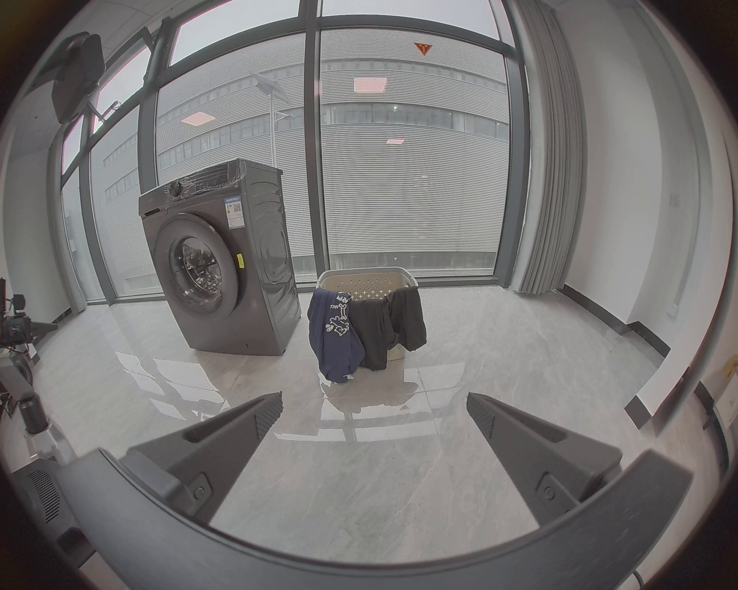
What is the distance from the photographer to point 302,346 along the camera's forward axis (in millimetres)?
959

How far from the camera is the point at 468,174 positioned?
125.8 centimetres

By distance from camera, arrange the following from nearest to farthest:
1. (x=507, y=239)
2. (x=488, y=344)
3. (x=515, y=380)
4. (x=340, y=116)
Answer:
(x=515, y=380), (x=488, y=344), (x=340, y=116), (x=507, y=239)

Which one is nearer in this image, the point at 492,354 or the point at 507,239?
the point at 492,354

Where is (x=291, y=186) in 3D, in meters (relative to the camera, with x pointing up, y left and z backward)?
(0.739, 0.533, -1.215)

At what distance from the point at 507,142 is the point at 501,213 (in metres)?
0.589

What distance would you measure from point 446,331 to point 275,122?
171.7 cm

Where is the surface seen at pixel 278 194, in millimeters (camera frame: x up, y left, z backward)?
(484, 435, -850)

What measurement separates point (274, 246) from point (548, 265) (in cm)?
185.4

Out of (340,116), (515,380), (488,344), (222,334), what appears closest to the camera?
(515,380)

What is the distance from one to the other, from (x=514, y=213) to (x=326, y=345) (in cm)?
161.7

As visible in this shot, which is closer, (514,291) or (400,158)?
(400,158)

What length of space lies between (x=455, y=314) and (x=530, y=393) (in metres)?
0.639

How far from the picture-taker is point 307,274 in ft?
4.982

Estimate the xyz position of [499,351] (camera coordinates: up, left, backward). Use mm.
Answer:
(-282, -646, -867)

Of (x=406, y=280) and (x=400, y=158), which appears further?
(x=400, y=158)

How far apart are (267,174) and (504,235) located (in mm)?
1711

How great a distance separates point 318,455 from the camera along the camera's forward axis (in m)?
0.496

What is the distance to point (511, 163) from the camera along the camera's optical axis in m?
1.186

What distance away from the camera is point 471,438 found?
0.518 metres

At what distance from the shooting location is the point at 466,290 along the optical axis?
149.6 cm

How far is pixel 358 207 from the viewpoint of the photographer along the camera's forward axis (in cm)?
134.3

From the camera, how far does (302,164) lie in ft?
3.784
